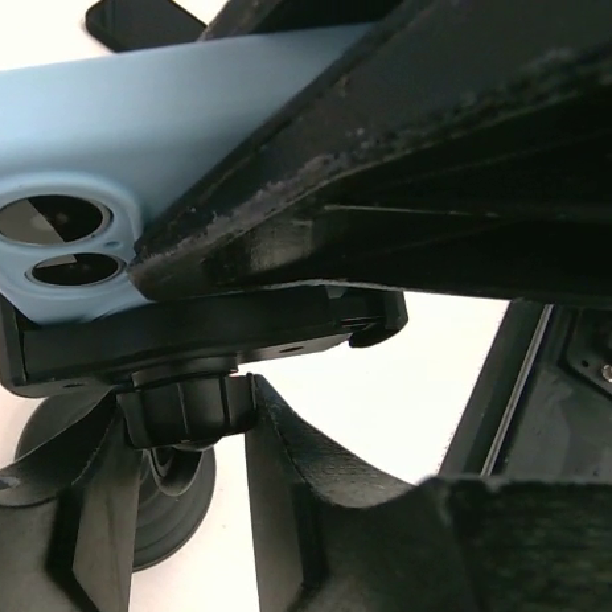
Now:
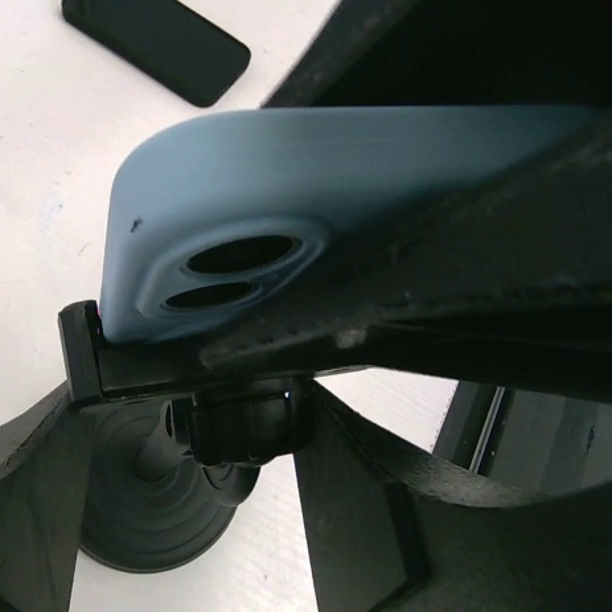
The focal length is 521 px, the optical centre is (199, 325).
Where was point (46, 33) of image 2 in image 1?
[68, 41]
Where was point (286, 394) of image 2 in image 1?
moved
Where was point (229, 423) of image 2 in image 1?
moved
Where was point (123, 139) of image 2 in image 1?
hidden
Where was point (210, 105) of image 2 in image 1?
hidden
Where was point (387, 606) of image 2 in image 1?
on the gripper
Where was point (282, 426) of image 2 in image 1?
moved
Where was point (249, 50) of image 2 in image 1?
hidden
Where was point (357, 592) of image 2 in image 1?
on the gripper
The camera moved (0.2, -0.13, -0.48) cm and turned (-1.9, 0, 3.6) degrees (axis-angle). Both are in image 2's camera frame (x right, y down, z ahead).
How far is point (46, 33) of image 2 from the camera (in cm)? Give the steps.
Same point in image 1: (68, 41)
Lens distortion: small
With the camera's turn undone = (68, 41) rotated by (1.9, 0, -3.6) degrees = (47, 27)
Parallax in y = 27 - 33 = -6 px, too small to triangulate
Depth by eye ≈ 41.2 cm
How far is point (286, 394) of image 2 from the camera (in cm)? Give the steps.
Same point in image 1: it moved, so can't triangulate
Depth by eye ≈ 12.5 cm
